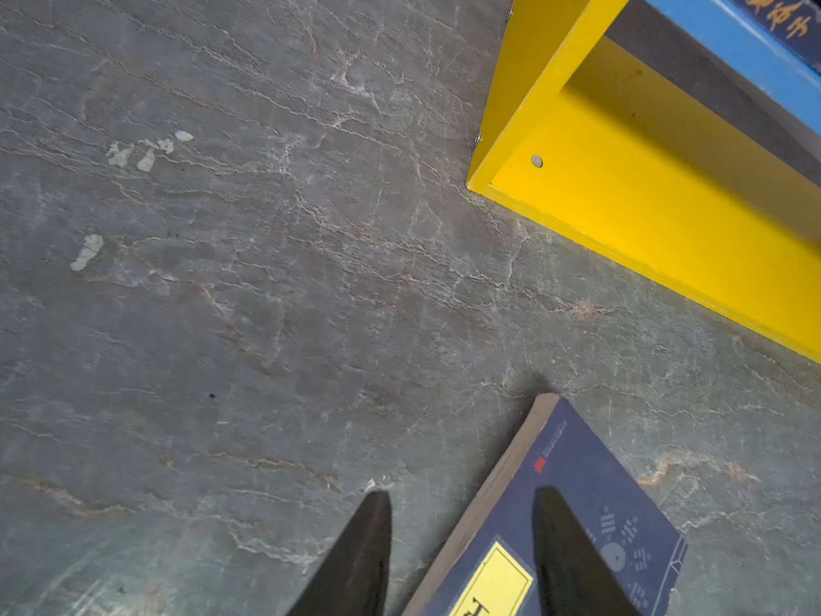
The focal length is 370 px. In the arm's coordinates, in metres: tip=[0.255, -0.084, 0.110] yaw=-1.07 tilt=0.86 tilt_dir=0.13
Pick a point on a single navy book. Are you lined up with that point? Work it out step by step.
Single navy book: pixel (577, 462)
Spot straight below the gripper: (372, 475)
Offset right in the image ~ 0.111 m
Offset up in the image ~ 0.003 m
Image right, in the arm's axes = (cos(yaw), sin(yaw)) = (cos(-1.07), sin(-1.07)) = (0.480, -0.877)
Image up, in the arm's axes = (-sin(yaw), cos(yaw)) = (0.877, 0.480)
Move = offset right * image right + offset up * image up = 0.111 * (0.480, -0.877) + 0.003 * (0.877, 0.480) = (0.056, -0.096) m
New position = tip + move = (0.255, -0.084) + (0.056, -0.096) = (0.311, -0.180) m
Length of the move = sqrt(0.056**2 + (-0.096)**2) = 0.111 m
Lined up (within 0.02 m)? 0.111 >= 0.02, so no
